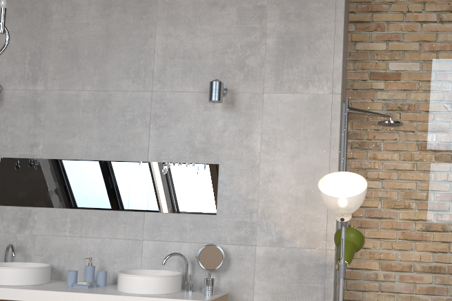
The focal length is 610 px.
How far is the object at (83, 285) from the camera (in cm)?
430.3
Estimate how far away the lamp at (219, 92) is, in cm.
447.5
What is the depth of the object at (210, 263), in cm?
437.7
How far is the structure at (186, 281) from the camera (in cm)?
438.9
